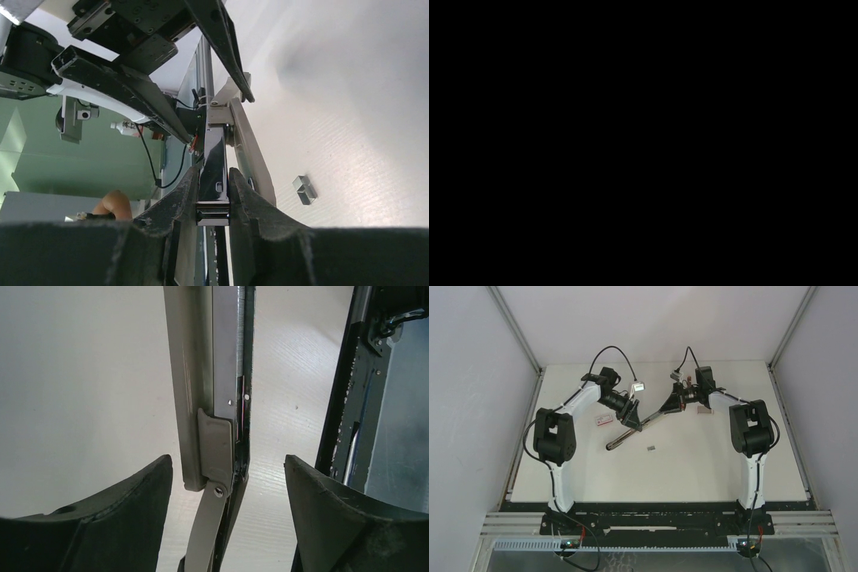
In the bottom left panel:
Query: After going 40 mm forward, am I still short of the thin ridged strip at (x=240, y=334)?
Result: No.
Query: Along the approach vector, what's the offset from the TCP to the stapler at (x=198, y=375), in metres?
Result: 0.021 m.
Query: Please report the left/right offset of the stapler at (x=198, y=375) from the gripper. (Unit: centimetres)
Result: Left 1.4 cm.
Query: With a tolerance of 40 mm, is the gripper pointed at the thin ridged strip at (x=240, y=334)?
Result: No.
